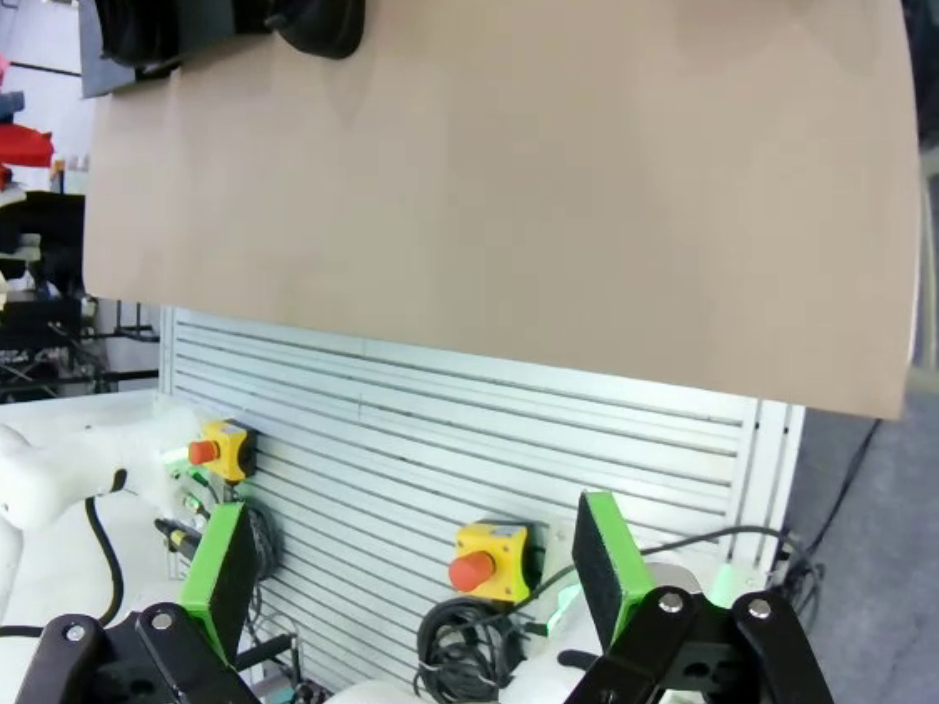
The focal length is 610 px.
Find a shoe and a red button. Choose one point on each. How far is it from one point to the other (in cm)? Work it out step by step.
Shoe: at (317, 0), depth ≈ 52.7 cm
Red button: at (469, 569), depth ≈ 59.2 cm
Difference across the image ≈ 59.0 cm
Depth difference = 59.2 - 52.7 = 6.5 cm
Straight-line distance = √(difference across the image² + depth difference²) = √(59.0² + 6.5²) = 59.4 cm
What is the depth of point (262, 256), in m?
0.695
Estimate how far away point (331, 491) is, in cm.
84.7
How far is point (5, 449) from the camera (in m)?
0.758
